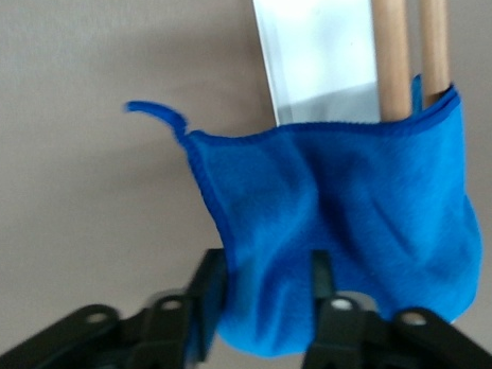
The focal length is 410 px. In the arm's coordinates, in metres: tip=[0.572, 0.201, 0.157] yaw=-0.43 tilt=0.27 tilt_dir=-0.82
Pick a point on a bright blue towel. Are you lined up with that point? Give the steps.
Bright blue towel: at (370, 193)
Where the gripper would land: (267, 290)
Gap right in the picture ≈ 0.056 m
Gap up in the picture ≈ 0.028 m
Picture right, in the arm's axes = (cos(yaw), sin(yaw)) = (cos(-0.43), sin(-0.43)) = (0.909, -0.417)
Picture up, in the arm's axes = (-sin(yaw), cos(yaw)) = (0.417, 0.909)
Move = gap right * picture right + gap up * picture up = 0.056 * (0.909, -0.417) + 0.028 * (0.417, 0.909) = (0.063, 0.002) m
Goal = tip + move = (0.572, 0.201) + (0.063, 0.002) = (0.635, 0.203) m
Length of the move = sqrt(0.063^2 + 0.002^2) = 0.063 m
Lined up (within 0.02 m)? 0.063 >= 0.02, so no
